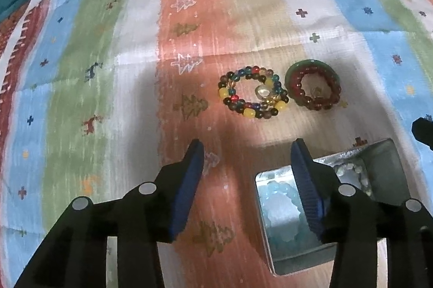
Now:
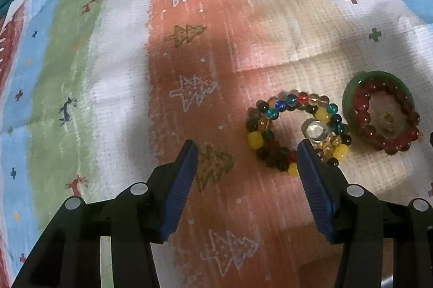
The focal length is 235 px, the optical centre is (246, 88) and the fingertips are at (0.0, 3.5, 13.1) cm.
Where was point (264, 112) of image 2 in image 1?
[230, 78]
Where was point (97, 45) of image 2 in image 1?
[119, 31]
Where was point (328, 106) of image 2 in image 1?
[272, 76]
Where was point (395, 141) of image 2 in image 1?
[321, 102]
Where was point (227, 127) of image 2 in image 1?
[206, 85]
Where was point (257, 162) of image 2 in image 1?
[223, 106]
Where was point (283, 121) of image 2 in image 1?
[242, 84]
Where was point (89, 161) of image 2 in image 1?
[106, 104]
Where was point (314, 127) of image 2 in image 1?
[264, 91]
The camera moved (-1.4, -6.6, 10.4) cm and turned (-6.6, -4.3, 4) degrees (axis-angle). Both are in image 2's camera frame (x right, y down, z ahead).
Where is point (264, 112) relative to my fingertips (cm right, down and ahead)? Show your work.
In image 1: (230, 78)
Lens distortion: small
With the camera's turn undone = (230, 78) rotated by (6.6, 4.3, -4) degrees = (246, 51)
Parallax in y = 51 - 112 = -61 px
Pixels from centre = 51 - 88 = -37 px
Depth = (focal length × move down - pixels from centre × move ahead) / parallax = (235 × (-6.6) - (-37) × 10.4) / (-61) = (-1551 - (-384.8)) / (-61) = -1166.2 / (-61) = 19.1 cm
Right of the camera = (x - centre x) × depth / focal length = (264 - 246) × 19.1 / 235 = 1.5 cm
Down from the camera = (y - centre y) × depth / focal length = (112 - 88) × 19.1 / 235 = 2.0 cm
From the fingertips = (right, down, depth) - fingertips = (1.5, 2.0, 19.1) - (0.0, 3.5, 13.1) = (1.5, -1.5, 6.0) cm
Between the fingers? no
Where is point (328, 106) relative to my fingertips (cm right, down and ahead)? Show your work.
In image 1: (272, 76)
Lens distortion: small
With the camera's turn undone = (272, 76) rotated by (6.6, 4.3, -4) degrees = (289, 46)
Parallax in y = 46 - 106 = -60 px
Pixels from centre = 46 - 88 = -42 px
Depth = (focal length × move down - pixels from centre × move ahead) / parallax = (235 × (-6.6) - (-42) × 10.4) / (-60) = (-1551 - (-436.8)) / (-60) = -1114.2 / (-60) = 18.6 cm
Right of the camera ≈ 6.7 cm
Down from the camera ≈ 1.5 cm
From the fingertips = (right, down, depth) - fingertips = (6.7, 1.5, 18.6) - (0.0, 3.5, 13.1) = (6.7, -2.0, 5.5) cm
Between the fingers? no
